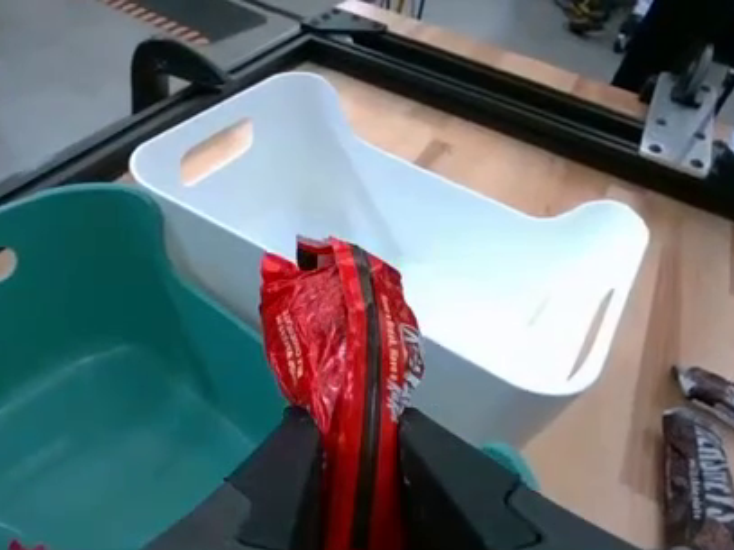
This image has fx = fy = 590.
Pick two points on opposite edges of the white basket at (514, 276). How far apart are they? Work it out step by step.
Physical span ~ 19.3 cm
Opposite edges: (135, 150), (609, 349)
Span in the image = sqrt((609 - 135)**2 + (349 - 150)**2) = 514 px
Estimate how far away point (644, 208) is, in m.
0.417
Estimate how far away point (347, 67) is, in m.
0.497
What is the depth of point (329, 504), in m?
0.090
